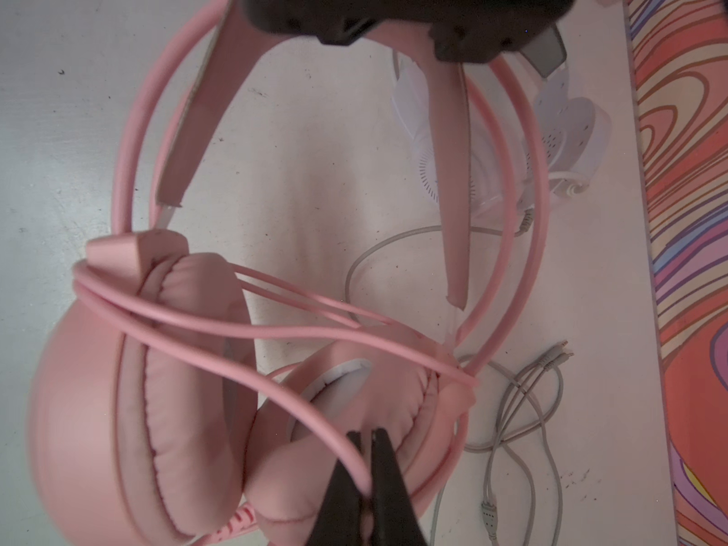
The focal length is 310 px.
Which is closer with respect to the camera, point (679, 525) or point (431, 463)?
point (431, 463)

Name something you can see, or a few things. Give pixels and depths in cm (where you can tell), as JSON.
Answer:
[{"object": "pink cable", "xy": [306, 407]}, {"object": "white headphones", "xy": [562, 132], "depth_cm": 25.4}, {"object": "ear cups", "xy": [146, 388], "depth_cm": 8.7}]

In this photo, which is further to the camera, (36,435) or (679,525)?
(679,525)

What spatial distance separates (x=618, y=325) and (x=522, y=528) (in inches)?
10.11

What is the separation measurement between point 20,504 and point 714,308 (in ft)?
2.329

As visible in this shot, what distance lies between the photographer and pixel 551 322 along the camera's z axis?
352mm

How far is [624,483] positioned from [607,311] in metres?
0.220

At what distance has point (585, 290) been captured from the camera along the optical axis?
14.41 inches

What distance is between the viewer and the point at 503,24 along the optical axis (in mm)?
65

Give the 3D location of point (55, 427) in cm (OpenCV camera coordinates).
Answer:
(-8.2, 3.9, 8.3)

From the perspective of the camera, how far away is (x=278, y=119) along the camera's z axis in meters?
0.255

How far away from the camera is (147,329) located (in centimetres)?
8.6

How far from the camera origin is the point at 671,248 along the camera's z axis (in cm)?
40.5

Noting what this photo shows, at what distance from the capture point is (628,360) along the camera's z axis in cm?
39.3

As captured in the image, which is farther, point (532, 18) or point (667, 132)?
point (667, 132)

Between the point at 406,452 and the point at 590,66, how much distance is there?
0.457 m

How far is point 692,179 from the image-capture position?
0.373m

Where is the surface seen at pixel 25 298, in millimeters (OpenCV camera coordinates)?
(-233, 16, 213)
